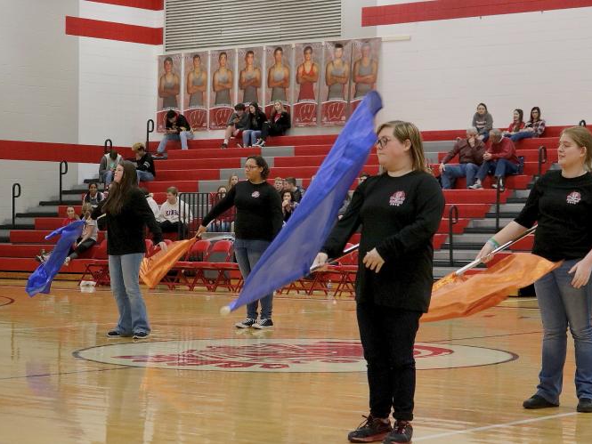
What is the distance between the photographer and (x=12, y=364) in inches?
342

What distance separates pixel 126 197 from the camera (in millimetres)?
10642

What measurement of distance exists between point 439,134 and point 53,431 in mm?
18425

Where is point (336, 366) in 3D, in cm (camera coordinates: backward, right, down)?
(-872, 33, 115)

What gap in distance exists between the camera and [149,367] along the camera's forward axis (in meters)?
8.58

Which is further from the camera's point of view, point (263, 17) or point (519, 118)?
point (263, 17)

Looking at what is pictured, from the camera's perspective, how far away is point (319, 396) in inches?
282

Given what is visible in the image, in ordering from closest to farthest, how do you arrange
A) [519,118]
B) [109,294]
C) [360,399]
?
[360,399] → [109,294] → [519,118]

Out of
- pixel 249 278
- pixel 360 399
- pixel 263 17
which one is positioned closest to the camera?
pixel 249 278

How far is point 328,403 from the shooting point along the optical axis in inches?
272

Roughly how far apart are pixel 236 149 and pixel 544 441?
19925 mm

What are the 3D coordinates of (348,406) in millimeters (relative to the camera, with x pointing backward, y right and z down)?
(-6823, 328, 1149)

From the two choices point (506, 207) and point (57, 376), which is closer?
point (57, 376)

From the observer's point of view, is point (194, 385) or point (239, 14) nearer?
point (194, 385)

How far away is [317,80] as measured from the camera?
25.3 metres

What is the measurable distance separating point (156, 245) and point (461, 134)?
42.6ft

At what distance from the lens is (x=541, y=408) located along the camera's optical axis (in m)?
6.76

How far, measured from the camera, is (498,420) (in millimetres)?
6334

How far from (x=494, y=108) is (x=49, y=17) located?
10.8 m

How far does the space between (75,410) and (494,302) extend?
2694 mm

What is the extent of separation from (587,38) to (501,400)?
1623 centimetres

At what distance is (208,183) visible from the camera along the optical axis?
23667mm

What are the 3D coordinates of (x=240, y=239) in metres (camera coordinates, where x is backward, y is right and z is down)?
(-11.81, -0.60, 0.19)
